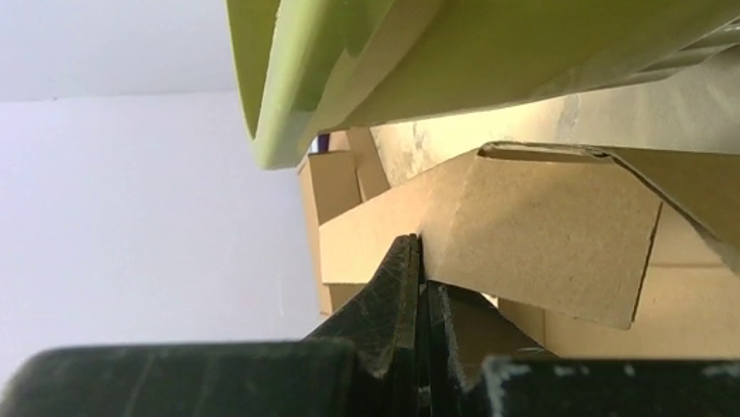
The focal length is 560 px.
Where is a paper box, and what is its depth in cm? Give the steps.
Position in the image: (555, 228)
Edge pixels: (592, 321), (600, 148)
Size in the image = √((600 − 592)² + (321 − 148)²) = 173 px
Real size ≈ 3.2 cm
Distance = focal length × real size / size in the image = 560 × 3.2 / 173 = 10.4 cm
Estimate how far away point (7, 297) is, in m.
0.699
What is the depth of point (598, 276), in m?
0.098
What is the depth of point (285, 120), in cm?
10.6
